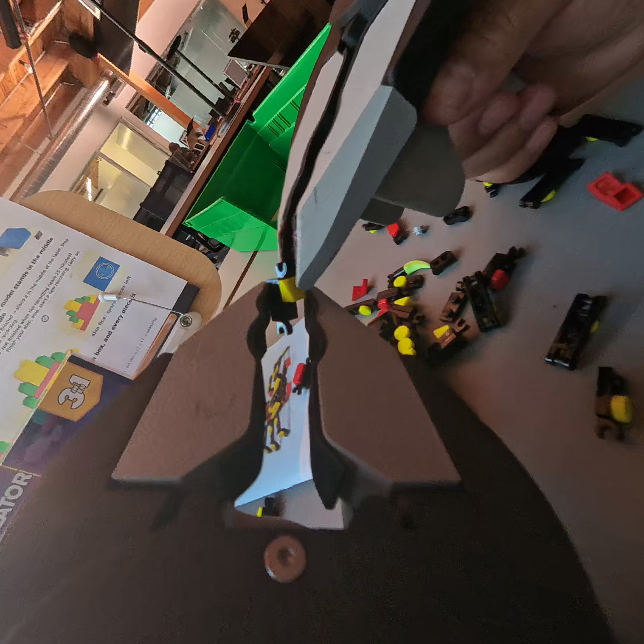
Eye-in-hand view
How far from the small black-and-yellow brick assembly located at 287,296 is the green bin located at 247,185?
52.6 cm
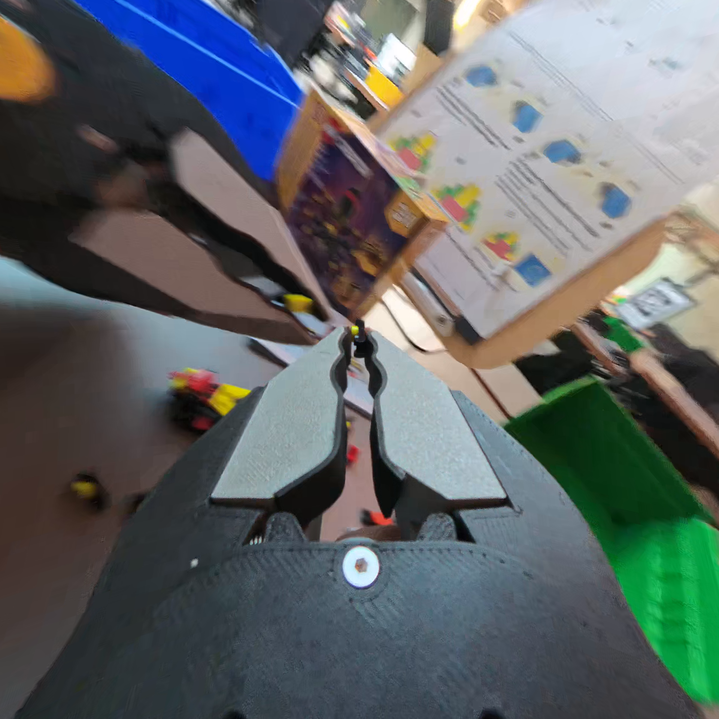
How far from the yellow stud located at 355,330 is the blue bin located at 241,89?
35.2 cm
